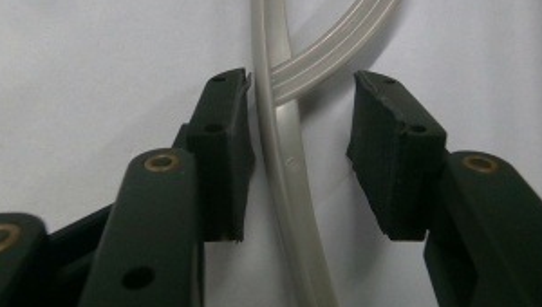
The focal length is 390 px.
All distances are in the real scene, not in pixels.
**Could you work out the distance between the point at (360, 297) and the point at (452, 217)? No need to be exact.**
Approximately 5 centimetres.

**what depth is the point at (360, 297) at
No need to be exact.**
Somewhere near 10 centimetres.

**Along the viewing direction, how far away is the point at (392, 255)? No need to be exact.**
Approximately 11 centimetres.

